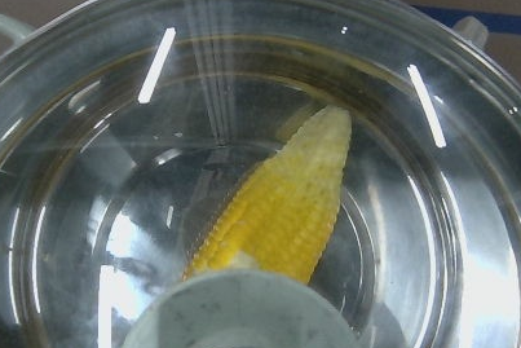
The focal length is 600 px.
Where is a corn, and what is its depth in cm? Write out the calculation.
Location: (274, 227)
Opposite edges: (245, 180), (329, 236)
Apparent span = √((329 - 245)² + (236 - 180)²) = 101 px
True span ≈ 4.1 cm
Depth = focal length × true span / apparent span = 600 × 4.1 / 101 = 24.4 cm
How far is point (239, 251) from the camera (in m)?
0.23
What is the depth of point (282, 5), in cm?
20.0
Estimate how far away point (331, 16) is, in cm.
20.0
